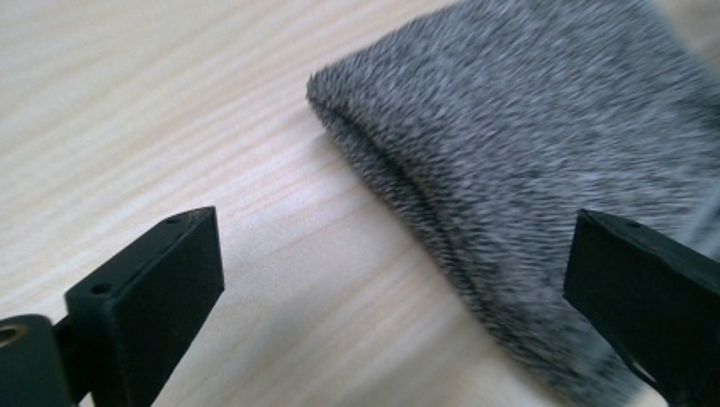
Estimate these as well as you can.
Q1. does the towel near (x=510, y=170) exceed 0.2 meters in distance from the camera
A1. No.

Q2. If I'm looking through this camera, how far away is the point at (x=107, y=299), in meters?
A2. 0.057

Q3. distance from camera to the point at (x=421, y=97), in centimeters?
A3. 11.1

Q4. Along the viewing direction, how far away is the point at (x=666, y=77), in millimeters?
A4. 140

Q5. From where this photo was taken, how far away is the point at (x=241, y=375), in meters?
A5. 0.112

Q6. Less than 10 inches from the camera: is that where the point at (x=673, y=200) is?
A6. Yes.

